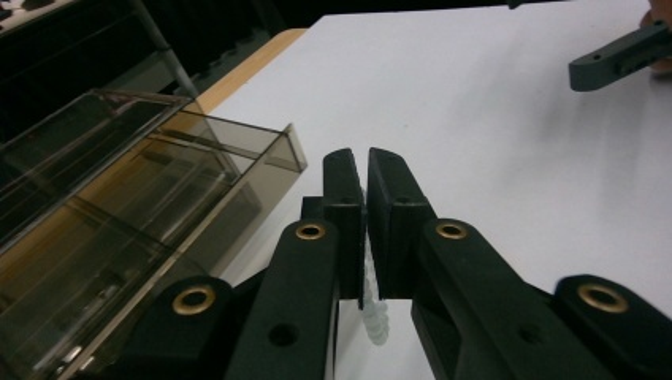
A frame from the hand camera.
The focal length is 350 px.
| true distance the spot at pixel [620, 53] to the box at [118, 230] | 278 millimeters |
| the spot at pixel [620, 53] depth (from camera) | 170 millimeters |
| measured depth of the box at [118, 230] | 188 millimeters |
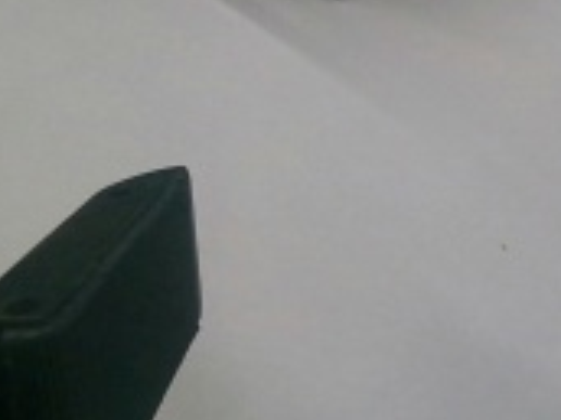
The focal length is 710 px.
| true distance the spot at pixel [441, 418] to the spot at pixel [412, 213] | 67 millimeters |
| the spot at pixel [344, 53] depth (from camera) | 266 millimeters |
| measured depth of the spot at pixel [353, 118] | 236 millimeters |
